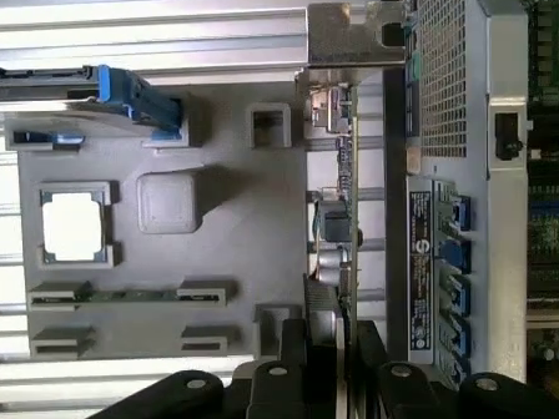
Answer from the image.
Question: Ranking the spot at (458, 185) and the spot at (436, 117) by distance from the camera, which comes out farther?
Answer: the spot at (436, 117)

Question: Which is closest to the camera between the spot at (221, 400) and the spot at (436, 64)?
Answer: the spot at (221, 400)

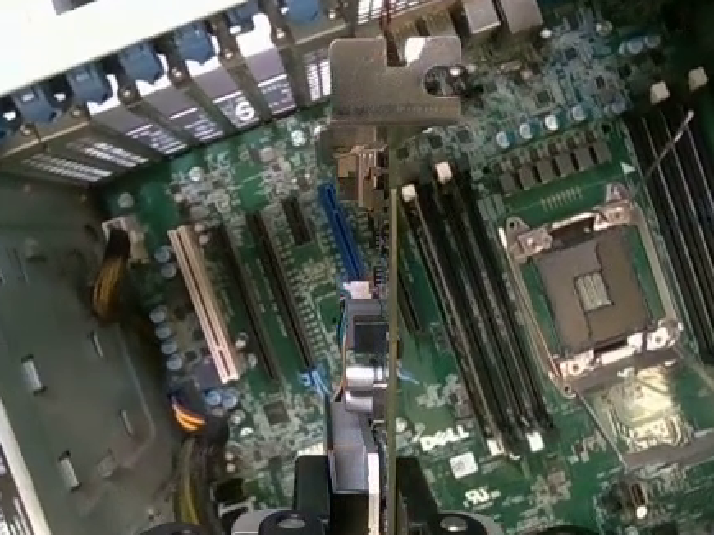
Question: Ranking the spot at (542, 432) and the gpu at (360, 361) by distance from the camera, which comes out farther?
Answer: the spot at (542, 432)

